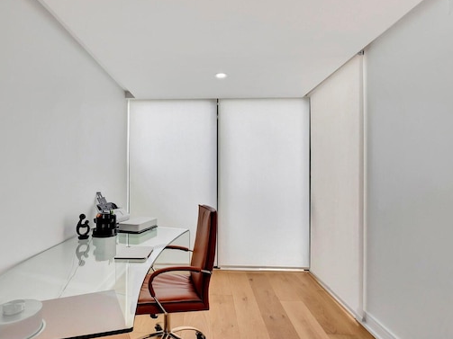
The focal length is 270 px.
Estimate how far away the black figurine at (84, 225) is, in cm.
225.8
